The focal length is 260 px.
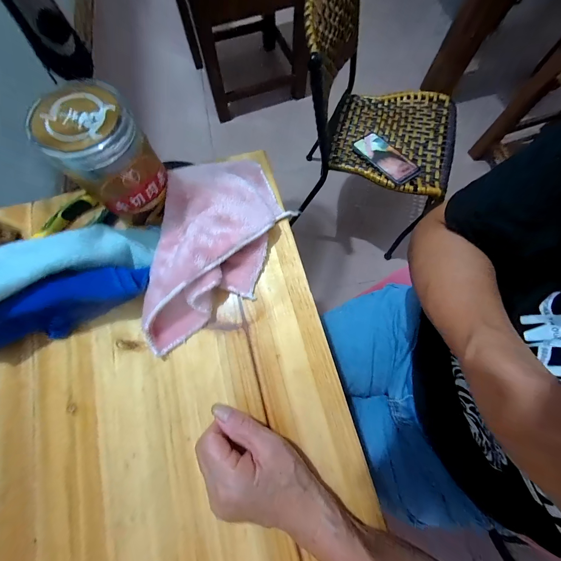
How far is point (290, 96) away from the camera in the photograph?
3.706 ft

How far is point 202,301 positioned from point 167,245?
7.7cm

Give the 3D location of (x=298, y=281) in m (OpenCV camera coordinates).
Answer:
(0.022, 0.002, 0.313)

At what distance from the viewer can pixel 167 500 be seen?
0.823 ft

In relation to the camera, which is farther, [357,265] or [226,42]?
[226,42]

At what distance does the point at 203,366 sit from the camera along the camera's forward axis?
28.8cm

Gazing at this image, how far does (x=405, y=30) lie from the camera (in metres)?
1.255

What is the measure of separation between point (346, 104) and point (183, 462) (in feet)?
2.815

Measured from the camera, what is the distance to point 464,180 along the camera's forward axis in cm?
113.6

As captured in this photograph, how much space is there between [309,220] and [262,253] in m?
0.669

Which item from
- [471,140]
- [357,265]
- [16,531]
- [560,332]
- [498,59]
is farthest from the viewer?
[498,59]

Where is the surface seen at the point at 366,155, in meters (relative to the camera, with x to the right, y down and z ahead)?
(0.212, -0.309, 0.643)

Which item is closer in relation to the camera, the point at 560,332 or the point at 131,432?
the point at 560,332

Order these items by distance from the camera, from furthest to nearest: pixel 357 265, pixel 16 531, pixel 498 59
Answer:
pixel 498 59 → pixel 357 265 → pixel 16 531

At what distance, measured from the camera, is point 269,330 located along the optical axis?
30.0 centimetres

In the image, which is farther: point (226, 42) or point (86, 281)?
point (226, 42)

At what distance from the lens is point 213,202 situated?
298mm

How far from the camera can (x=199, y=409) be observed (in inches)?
10.76

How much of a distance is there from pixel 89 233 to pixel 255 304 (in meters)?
0.193

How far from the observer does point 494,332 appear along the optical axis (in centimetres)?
16.1

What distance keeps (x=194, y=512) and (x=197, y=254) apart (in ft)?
0.829

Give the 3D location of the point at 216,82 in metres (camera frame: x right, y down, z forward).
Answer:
(-0.252, -0.780, 1.021)

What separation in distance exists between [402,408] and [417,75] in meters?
1.782
